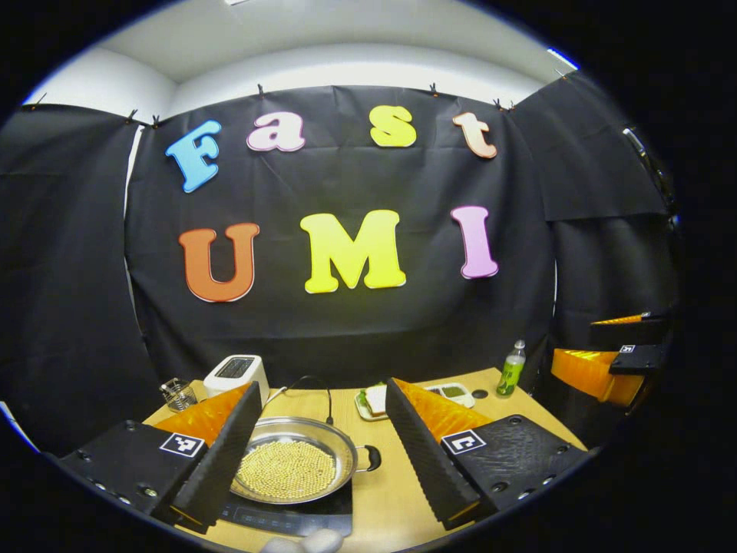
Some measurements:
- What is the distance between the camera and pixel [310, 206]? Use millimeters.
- Its depth is about 758 mm.
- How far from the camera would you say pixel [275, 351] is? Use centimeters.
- About 74.0 cm.
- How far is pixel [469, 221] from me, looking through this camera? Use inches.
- 32.1 in from the camera.
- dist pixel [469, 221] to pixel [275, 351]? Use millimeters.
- Best guess: 846 mm.
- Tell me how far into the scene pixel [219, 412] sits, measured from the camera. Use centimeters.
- Its depth is about 8.6 cm.
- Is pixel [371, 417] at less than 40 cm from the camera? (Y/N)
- N.
